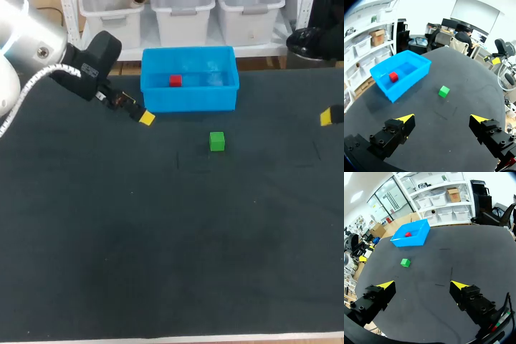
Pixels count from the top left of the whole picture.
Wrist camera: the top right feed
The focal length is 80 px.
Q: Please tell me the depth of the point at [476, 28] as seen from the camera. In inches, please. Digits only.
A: 73.7
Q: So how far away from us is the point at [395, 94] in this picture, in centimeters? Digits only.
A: 23.5
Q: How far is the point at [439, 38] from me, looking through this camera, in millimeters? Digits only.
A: 2671
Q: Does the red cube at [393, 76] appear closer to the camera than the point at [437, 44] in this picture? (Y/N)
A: Y
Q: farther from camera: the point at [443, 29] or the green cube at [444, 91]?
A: point at [443, 29]
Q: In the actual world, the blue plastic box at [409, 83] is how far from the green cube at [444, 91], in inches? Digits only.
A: 5.3
